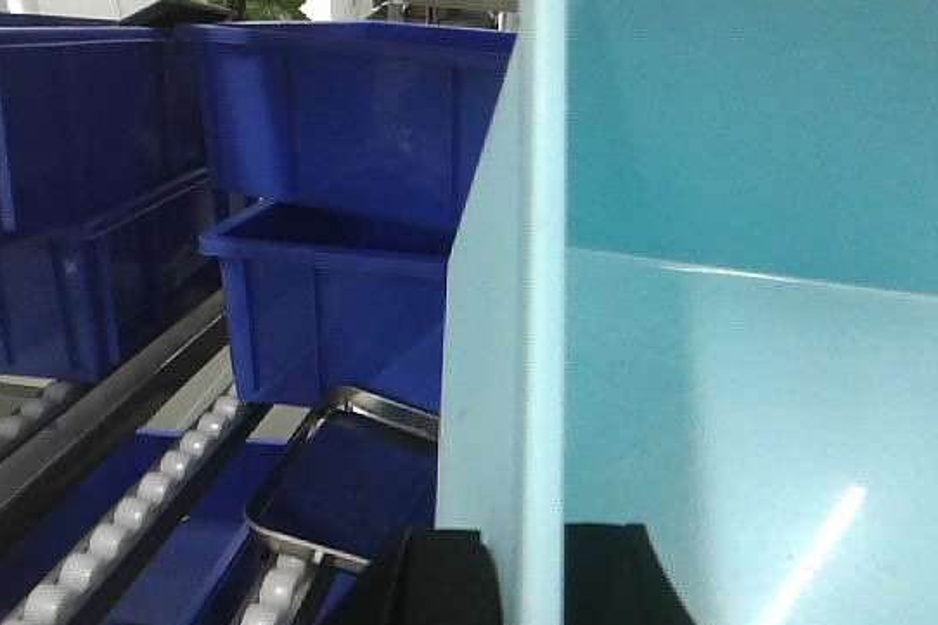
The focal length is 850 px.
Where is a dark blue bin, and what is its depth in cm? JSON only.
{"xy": [66, 303], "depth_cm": 79.1}
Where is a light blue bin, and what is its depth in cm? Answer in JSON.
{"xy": [762, 309], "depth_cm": 23.8}
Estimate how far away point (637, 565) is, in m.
0.103
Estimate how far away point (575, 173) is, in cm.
23.4
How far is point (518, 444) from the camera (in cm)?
11.2
